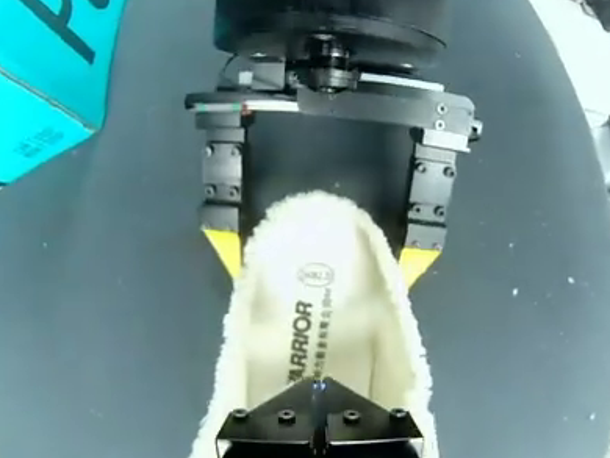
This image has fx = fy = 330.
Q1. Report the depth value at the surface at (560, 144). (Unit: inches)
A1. 7.6 in

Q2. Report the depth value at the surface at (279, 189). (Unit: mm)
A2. 195 mm

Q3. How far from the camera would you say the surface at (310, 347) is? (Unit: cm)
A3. 15.1 cm

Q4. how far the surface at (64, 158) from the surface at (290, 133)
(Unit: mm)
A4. 180 mm

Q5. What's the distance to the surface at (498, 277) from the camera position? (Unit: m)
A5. 0.182 m

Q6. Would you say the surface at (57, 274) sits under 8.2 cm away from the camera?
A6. no

